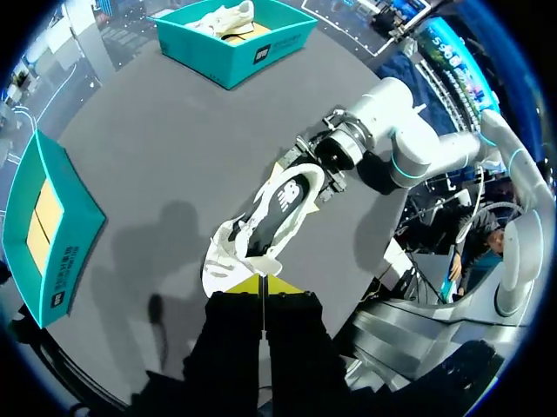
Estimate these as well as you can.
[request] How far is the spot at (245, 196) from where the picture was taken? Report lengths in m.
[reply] 0.363 m
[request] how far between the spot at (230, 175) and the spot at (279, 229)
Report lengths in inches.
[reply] 5.8 in
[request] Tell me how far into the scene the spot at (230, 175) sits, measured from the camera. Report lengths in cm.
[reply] 35.9 cm
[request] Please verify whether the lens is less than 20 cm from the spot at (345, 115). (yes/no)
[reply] no
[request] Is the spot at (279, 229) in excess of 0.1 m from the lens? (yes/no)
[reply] yes
